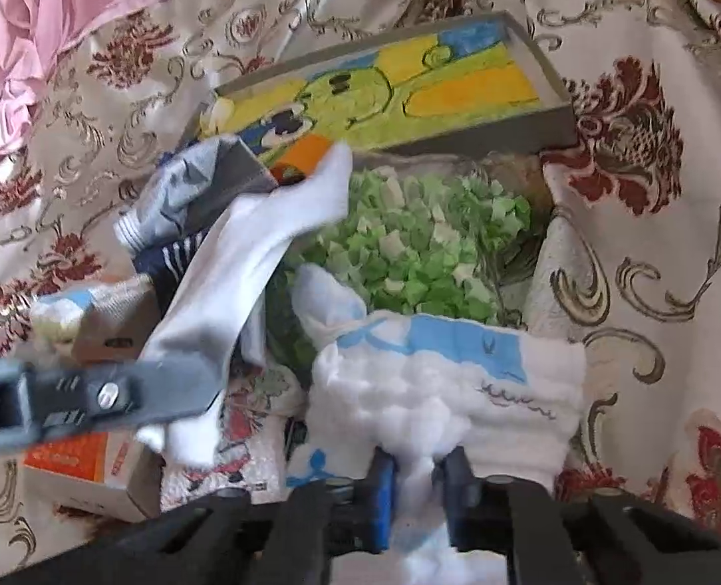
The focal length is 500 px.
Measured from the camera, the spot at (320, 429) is 5.9in away.
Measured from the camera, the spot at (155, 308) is 8.3in away.
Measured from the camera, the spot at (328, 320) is 7.7in away.
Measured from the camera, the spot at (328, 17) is 22.5in away.
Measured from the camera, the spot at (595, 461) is 6.7in away.
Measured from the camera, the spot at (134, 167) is 20.7in away.
